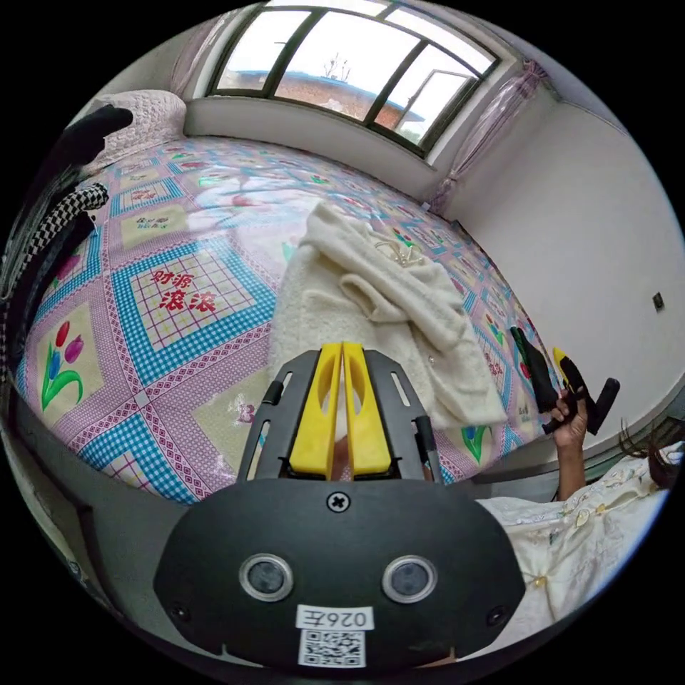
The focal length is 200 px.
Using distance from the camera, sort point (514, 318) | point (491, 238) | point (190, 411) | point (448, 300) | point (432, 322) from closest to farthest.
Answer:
1. point (190, 411)
2. point (432, 322)
3. point (448, 300)
4. point (514, 318)
5. point (491, 238)

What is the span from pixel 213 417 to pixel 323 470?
232 mm

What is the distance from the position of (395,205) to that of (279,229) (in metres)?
1.121

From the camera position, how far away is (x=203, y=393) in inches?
8.93

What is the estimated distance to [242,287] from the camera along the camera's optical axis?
331 millimetres

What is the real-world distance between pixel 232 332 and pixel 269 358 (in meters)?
0.082

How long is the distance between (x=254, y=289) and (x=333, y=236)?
222mm

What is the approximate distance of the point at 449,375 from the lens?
16.62 inches

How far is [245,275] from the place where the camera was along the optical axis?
0.347 meters

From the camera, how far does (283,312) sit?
0.972 feet

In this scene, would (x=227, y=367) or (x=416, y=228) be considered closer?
(x=227, y=367)

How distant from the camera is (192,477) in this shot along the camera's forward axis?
0.555 ft

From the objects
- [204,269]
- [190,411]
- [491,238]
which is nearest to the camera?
[190,411]

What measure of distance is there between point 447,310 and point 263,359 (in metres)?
0.420

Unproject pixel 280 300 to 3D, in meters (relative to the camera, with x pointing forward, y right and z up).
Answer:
(0.306, -0.102, 0.076)

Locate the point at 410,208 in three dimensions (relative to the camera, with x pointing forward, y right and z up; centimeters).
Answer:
(133.4, 52.8, 112.1)

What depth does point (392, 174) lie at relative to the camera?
1507 millimetres

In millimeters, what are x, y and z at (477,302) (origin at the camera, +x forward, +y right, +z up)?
(822, 629, 217)

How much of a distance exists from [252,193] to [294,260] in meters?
0.452

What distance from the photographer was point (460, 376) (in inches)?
17.33

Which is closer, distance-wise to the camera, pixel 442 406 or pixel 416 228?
pixel 442 406

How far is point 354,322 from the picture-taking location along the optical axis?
0.369 meters

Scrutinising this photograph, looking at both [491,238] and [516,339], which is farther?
[491,238]
